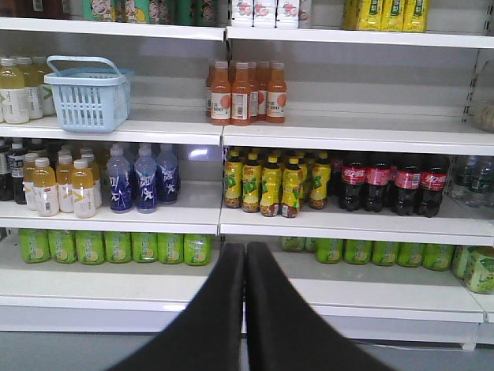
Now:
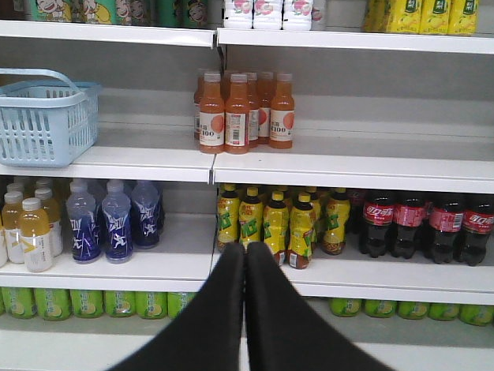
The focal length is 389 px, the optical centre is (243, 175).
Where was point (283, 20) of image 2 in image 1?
[276, 20]
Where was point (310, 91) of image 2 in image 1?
[300, 78]
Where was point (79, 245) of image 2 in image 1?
[116, 198]
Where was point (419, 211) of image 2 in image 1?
[385, 173]
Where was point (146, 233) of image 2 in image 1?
[167, 191]
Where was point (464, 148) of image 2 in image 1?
[423, 124]
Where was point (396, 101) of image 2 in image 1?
[370, 86]
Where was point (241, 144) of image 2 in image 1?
[244, 118]
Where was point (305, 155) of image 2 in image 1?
[294, 127]
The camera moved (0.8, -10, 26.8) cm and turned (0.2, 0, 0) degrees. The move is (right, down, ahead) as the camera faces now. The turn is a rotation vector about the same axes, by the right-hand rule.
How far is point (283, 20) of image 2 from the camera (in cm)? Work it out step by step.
Match in image 1: (276, 20)
Lens distortion: small
Without the rotation = (276, 20) rotated by (-0.2, 0, 0) degrees = (276, 22)
Disparity in x = 276 - 283 = -7 px, too small to triangulate
Depth by eye ~ 86.7 cm
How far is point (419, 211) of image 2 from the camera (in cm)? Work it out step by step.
Match in image 1: (385, 173)
Lens distortion: small
Without the rotation = (385, 173) rotated by (-0.2, 0, 0) degrees = (385, 174)
Disparity in y = 174 - 211 = -37 px
Pixels from centre = 174 - 175 = -1 px
Depth = (focal length * move down - pixels from centre * move ahead) / disparity = (389 * (-10) - (-1) * 26.8) / (-37) = (-3890 - (-26.8)) / (-37) = -3863.2 / (-37) = 104.4 cm
